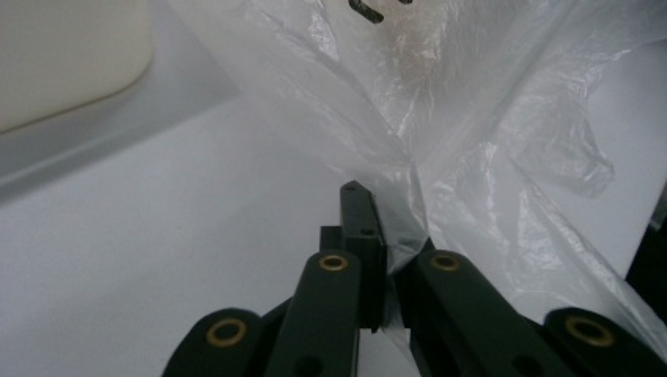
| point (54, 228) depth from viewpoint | 120 mm |
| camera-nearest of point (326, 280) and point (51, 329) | point (326, 280) |
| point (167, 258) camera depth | 123 mm |
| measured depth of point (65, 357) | 103 mm |
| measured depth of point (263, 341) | 57 mm |
